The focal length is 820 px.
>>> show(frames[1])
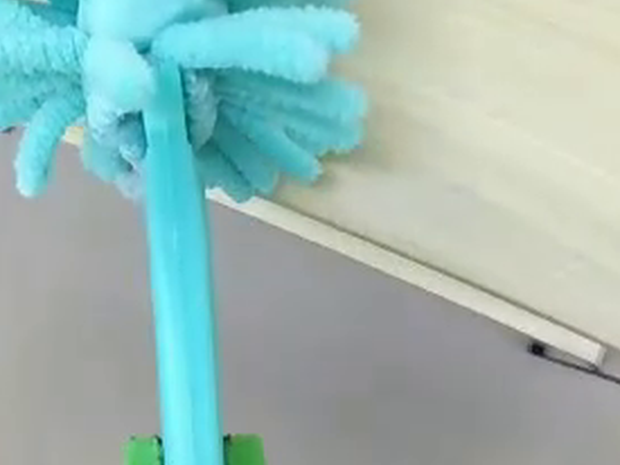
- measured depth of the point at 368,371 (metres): 0.512
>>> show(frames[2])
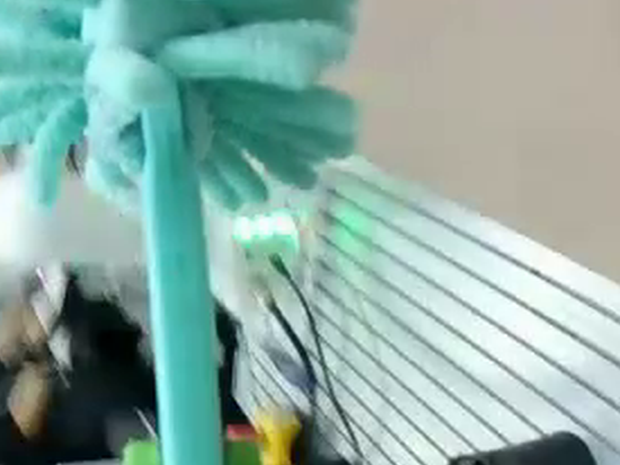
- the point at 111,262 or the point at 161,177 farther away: point at 111,262
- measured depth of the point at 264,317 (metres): 1.055
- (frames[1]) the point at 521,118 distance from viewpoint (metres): 0.183
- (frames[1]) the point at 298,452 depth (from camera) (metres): 0.512
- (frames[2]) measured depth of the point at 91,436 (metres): 2.808
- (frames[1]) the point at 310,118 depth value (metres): 0.158
